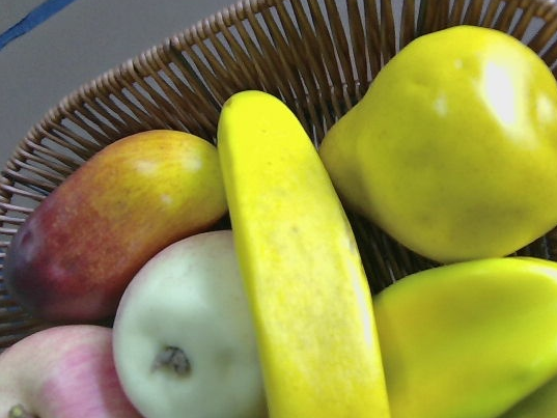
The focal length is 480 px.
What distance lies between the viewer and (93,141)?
240 millimetres

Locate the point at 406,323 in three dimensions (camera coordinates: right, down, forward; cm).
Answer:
(3.8, 3.4, 14.2)

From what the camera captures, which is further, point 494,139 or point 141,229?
point 141,229

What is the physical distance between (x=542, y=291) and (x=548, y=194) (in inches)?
1.08

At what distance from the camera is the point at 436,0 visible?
0.174 metres

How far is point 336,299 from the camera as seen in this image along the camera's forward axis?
13.1 centimetres

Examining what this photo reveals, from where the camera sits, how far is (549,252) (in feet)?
0.595

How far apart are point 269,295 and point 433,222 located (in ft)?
0.173

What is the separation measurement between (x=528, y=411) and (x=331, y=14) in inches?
6.06

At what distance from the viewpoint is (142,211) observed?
195 mm

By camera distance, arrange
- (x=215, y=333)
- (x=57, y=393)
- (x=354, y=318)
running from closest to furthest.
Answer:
(x=354, y=318)
(x=215, y=333)
(x=57, y=393)

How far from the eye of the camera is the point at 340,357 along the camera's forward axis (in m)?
0.126

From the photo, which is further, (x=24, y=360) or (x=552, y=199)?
(x=24, y=360)

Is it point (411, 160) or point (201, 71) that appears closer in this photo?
point (411, 160)

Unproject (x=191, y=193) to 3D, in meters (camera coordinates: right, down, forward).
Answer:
(-0.035, -0.006, 0.195)

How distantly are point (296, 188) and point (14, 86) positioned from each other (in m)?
0.232

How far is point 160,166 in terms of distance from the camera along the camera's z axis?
0.196 m

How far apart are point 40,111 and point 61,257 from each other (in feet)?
0.416

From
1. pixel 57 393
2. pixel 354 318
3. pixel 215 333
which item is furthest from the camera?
pixel 57 393

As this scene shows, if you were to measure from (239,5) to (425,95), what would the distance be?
0.094m

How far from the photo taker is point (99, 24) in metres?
0.275

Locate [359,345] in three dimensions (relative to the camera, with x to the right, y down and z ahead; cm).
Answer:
(2.2, 3.7, 12.6)

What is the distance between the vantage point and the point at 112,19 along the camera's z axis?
0.892ft
